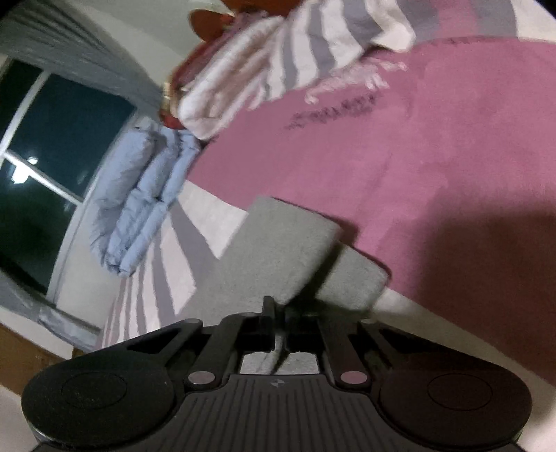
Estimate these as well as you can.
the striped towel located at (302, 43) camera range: 358 millimetres
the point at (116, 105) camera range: 1318 millimetres
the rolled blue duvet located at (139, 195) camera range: 736 millimetres
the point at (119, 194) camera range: 702 millimetres
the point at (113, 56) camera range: 1077 millimetres
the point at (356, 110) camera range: 228 millimetres
